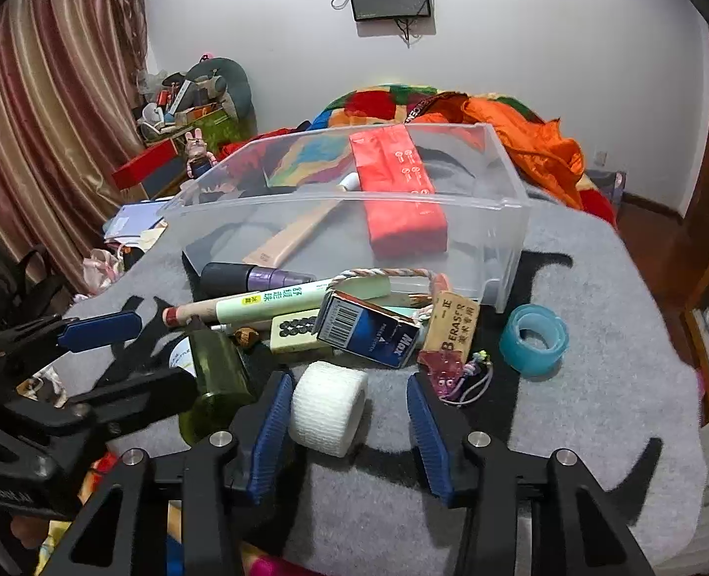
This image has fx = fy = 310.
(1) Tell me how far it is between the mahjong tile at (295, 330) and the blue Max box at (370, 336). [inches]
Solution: 1.7 inches
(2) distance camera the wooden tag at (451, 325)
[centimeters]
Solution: 15.1 centimeters
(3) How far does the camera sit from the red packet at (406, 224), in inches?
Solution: 6.3 inches
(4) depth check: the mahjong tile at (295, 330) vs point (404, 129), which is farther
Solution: point (404, 129)
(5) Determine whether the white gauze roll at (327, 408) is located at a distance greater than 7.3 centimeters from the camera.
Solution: yep
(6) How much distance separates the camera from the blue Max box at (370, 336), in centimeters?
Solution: 15.0 centimeters
